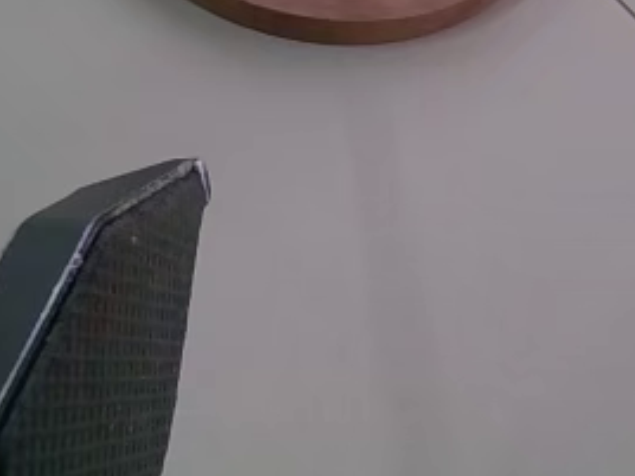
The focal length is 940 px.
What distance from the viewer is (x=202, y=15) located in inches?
9.60

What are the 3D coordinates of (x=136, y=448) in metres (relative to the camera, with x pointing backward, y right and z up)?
(-0.082, -0.015, -0.018)

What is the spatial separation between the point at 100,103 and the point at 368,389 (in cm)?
9.5

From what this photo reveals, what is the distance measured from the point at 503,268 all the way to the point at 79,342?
0.550 ft

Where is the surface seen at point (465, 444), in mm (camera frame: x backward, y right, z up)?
(-208, 33, -45)

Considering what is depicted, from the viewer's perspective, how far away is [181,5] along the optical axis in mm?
244

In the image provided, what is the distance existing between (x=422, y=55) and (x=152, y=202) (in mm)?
175

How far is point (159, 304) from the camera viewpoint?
89 mm

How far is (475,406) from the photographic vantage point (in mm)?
212

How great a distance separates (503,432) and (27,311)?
159 mm

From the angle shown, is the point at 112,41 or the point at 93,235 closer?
the point at 93,235

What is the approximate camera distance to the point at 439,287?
0.730 feet

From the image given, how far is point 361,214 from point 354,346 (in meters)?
0.033

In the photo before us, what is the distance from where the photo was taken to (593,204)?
23.8 centimetres

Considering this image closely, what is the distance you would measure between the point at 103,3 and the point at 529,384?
143 millimetres

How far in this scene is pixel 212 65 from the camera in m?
0.239

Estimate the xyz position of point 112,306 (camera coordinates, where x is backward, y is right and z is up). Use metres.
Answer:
(-0.077, -0.016, -0.005)

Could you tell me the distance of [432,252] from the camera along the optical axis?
22.6 cm

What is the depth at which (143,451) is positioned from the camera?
0.084 m
